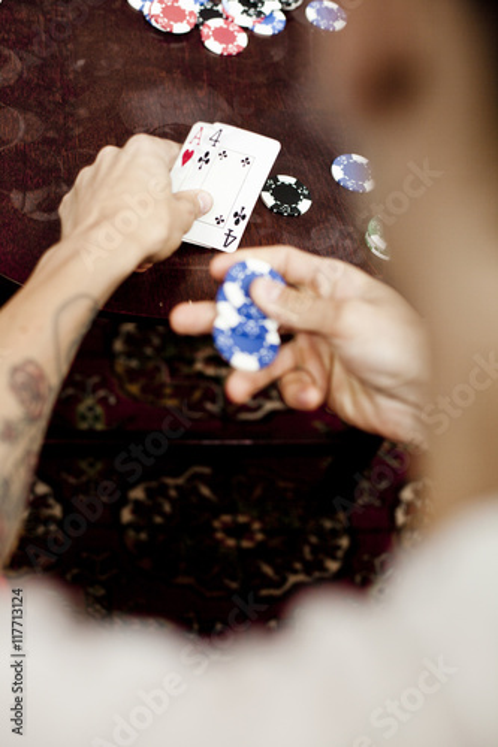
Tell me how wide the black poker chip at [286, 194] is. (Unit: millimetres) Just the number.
38
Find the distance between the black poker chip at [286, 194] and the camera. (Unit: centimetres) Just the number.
63.7
